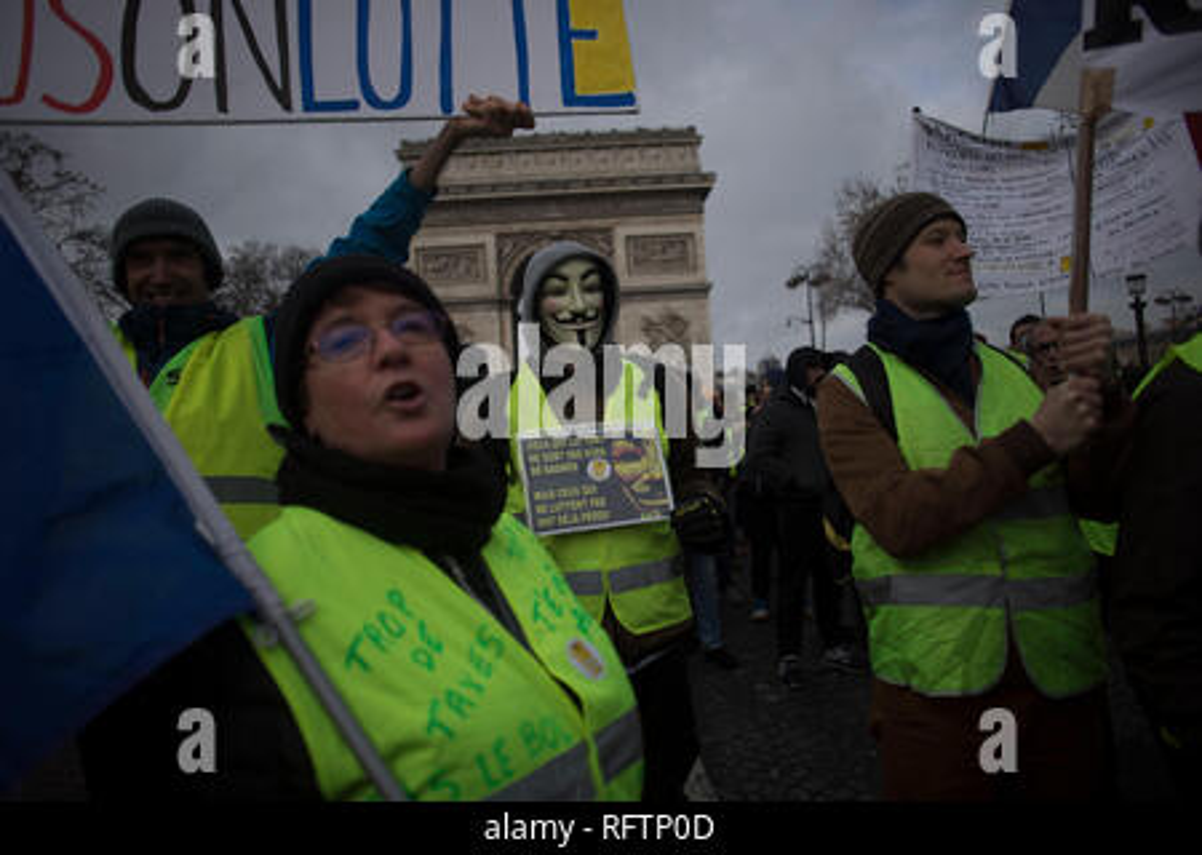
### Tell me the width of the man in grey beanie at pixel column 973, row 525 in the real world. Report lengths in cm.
50 centimeters

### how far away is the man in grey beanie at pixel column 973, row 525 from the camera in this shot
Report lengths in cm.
156 centimeters

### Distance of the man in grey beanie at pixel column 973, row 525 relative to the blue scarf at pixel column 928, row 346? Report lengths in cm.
41 centimeters

